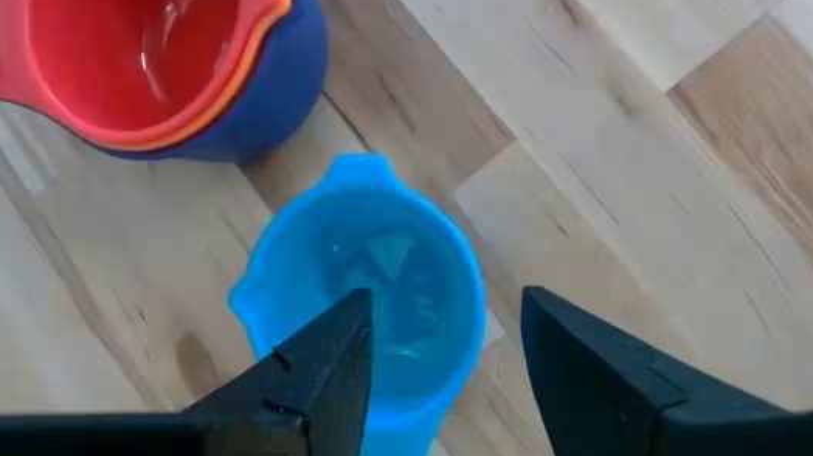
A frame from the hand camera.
Do we move right or left to line up with the red cup at (x=104, y=33)?
=> Hmm, left.
State the lateral offset of the light blue cup at (x=359, y=236) with respect to the gripper tips.
=> 0.025 meters to the left or so.
How much more forward travel do the fingers need to be level with the light blue cup at (x=359, y=236)?
=> Around 0.056 meters forward.
how much further forward from the gripper tips to the red cup at (x=104, y=33)
=> Estimated 0.081 meters.
Up or down relative to the camera picture to get the arm pointing at the red cup at (x=104, y=33)?
=> Camera frame says up.
